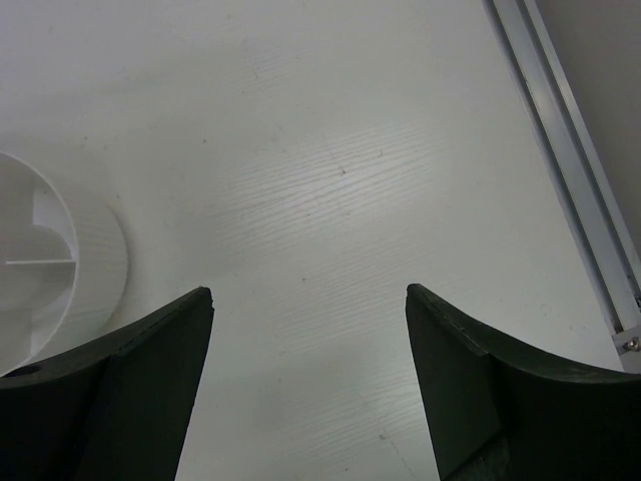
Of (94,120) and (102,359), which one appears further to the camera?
(94,120)

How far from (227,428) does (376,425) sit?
0.123 metres

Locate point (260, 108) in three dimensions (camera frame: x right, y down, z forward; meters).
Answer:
(-0.054, -0.118, 0.347)

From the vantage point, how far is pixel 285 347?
13.08 inches

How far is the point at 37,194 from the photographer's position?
12.01 inches

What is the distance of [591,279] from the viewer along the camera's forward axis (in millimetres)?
351

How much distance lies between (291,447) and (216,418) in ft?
0.219

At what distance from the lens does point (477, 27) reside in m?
0.363

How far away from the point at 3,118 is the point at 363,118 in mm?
309

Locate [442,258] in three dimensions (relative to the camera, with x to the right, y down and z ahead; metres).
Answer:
(0.104, 0.013, 0.344)

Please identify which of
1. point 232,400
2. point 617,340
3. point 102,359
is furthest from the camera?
point 617,340

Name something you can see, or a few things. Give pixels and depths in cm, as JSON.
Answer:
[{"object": "metal rail", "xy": [571, 160], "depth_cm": 36.4}]

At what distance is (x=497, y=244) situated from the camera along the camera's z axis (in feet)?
1.141

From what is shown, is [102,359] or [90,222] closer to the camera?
[102,359]

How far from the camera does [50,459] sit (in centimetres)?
6.3

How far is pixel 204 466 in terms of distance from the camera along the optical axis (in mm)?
322

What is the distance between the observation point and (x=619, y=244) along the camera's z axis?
1.174 feet

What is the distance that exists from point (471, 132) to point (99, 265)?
1.043 feet
